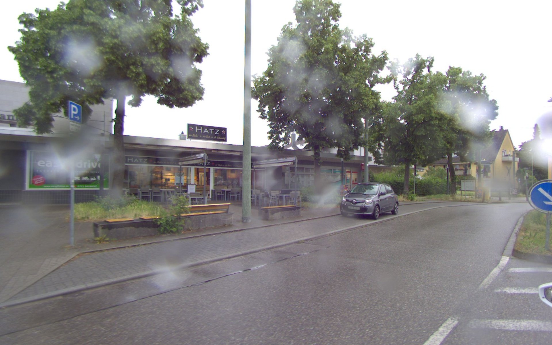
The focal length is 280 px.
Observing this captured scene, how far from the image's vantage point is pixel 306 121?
1831cm

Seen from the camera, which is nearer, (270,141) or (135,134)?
(135,134)

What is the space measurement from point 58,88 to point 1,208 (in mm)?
6843

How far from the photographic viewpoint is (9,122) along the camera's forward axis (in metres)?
14.0

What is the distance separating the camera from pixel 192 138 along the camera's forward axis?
1888 centimetres

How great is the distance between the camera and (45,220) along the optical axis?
9.84 meters

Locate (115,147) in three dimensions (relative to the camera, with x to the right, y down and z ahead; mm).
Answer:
(-7232, -1167, 12599)

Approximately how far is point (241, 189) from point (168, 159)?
35.2 feet

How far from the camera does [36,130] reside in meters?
12.0

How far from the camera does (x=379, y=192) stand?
501 inches

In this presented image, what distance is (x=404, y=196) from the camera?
23199 mm

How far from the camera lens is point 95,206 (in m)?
11.0

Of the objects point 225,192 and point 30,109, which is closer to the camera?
point 30,109

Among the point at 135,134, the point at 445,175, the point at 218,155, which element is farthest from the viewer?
the point at 445,175

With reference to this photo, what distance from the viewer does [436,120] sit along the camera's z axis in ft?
81.9

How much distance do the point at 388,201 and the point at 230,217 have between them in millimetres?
7838

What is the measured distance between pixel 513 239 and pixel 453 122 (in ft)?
60.3

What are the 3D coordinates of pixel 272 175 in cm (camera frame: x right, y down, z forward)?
(-49, 9, 2347)

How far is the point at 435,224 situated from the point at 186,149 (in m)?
15.8

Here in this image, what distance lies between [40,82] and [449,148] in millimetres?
28521

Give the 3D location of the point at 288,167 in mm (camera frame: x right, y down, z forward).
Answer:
(874, -601, 24459)

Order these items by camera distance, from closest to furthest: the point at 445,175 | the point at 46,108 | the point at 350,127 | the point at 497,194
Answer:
the point at 497,194 < the point at 46,108 < the point at 350,127 < the point at 445,175

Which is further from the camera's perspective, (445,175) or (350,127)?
(445,175)
